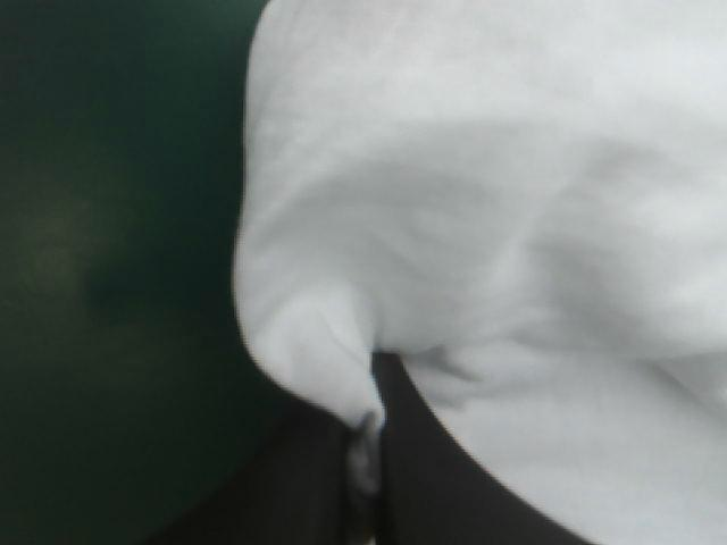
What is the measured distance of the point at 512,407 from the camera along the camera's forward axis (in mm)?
120

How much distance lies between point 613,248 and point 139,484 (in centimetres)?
10.6

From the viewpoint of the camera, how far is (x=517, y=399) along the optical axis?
4.71 inches

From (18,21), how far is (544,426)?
0.124 m

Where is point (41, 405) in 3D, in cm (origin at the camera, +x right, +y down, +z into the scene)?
(-6.2, 3.2, 11.2)

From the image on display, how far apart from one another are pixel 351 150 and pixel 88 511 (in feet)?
0.313

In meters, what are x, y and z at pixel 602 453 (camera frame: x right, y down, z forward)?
(0.053, 0.046, 0.125)

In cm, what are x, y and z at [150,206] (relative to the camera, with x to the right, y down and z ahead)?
(-3.7, -0.7, 10.0)

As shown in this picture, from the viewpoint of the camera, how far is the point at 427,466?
7.5cm

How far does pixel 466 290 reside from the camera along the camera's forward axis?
105 mm

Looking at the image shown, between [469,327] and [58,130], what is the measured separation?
82 millimetres

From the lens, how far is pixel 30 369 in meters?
0.109

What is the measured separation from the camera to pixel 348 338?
0.105 metres

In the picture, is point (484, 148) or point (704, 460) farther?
point (704, 460)

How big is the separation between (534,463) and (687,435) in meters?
0.034

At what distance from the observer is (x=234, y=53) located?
9.3 centimetres

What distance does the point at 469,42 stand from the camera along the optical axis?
0.093 meters

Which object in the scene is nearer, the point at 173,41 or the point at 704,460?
the point at 173,41

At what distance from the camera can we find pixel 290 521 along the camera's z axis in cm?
6.2

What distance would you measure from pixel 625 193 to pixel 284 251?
6.2 cm
